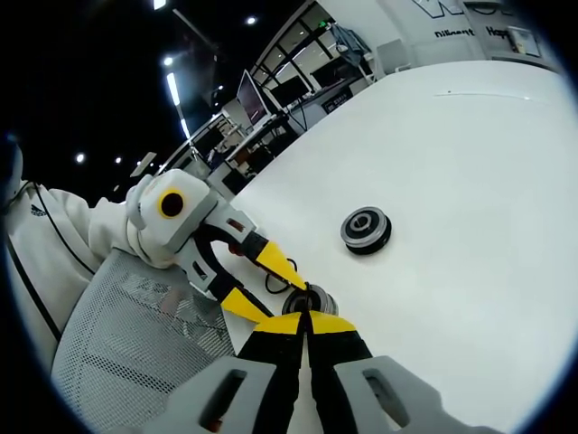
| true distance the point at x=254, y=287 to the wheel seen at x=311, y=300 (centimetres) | 10.6 |
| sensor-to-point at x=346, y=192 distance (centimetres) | 23.1 |
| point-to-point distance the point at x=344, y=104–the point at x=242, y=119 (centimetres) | 520.4 |
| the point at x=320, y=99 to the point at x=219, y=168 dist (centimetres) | 261.8 |
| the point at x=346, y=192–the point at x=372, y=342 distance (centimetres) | 17.6 |
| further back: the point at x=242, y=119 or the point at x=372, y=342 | point at x=242, y=119 |
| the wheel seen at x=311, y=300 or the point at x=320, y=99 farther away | point at x=320, y=99 |
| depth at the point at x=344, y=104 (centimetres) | 64.8 |
